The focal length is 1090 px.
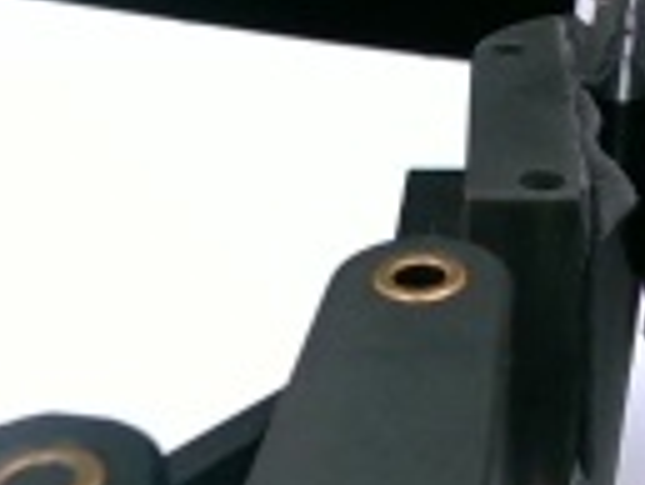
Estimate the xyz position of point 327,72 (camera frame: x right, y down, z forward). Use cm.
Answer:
(0.4, -8.1, 52.2)

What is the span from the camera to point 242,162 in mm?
459

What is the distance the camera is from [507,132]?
0.091 meters

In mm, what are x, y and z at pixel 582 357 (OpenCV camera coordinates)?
(21, 9, 88)

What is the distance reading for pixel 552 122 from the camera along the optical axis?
3.67 inches

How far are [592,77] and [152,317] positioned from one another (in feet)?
0.956

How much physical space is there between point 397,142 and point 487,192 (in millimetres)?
387

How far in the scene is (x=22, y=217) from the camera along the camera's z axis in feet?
1.424

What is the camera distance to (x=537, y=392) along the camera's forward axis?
87 millimetres

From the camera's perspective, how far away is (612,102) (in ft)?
0.348

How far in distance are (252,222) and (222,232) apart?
0.012 m

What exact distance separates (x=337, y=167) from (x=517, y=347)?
1.213 ft

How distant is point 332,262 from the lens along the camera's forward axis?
402 mm

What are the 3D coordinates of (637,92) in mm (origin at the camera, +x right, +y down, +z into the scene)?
(31, -15, 104)

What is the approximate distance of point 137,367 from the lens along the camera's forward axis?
36.2 cm

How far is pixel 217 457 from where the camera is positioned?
7.5cm
